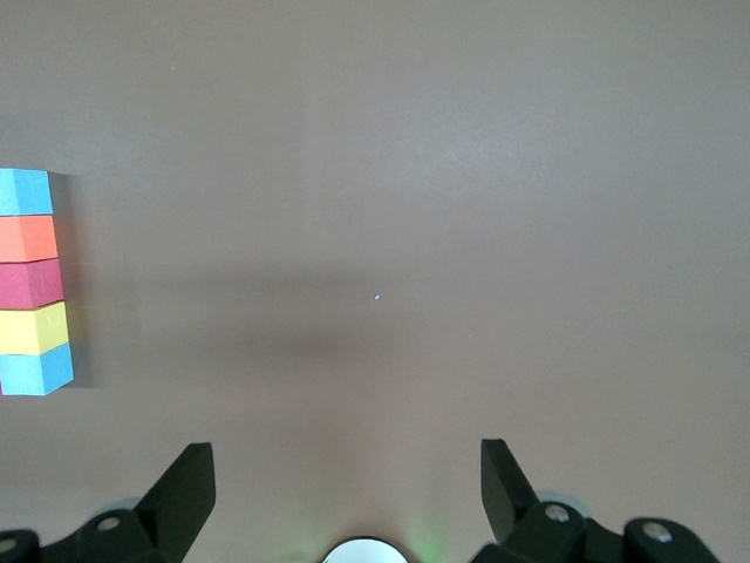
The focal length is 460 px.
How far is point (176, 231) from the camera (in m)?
0.639
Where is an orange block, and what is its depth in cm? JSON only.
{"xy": [27, 235], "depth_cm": 59.5}
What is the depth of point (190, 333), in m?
0.667
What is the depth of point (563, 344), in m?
0.656
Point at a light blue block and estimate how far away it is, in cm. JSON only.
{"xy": [25, 188], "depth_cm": 59.0}
